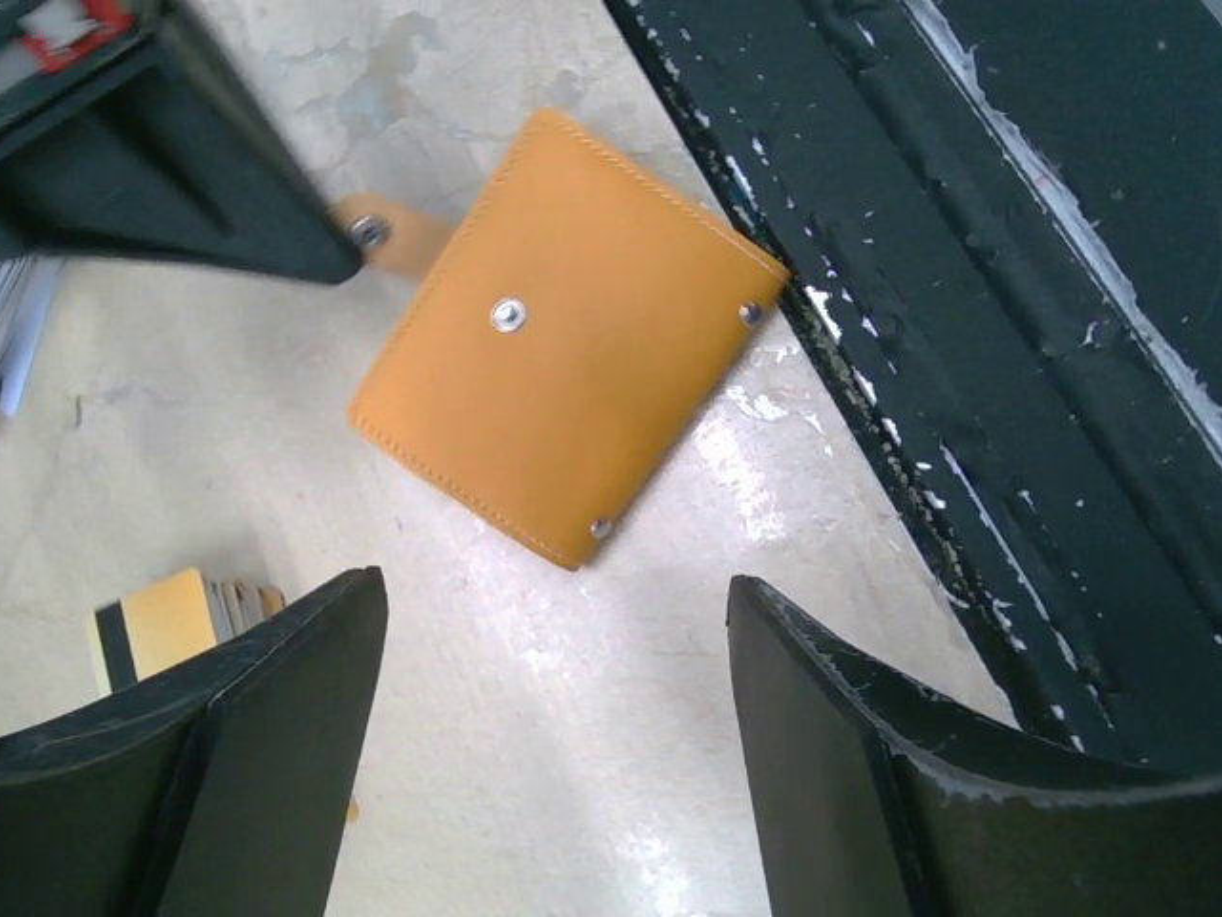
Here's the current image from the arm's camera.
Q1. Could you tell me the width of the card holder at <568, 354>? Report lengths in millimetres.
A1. Approximately 84 mm.

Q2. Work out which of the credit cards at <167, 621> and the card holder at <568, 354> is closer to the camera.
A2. The card holder.

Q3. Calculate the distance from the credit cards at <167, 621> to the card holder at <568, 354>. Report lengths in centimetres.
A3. Approximately 15.8 cm.

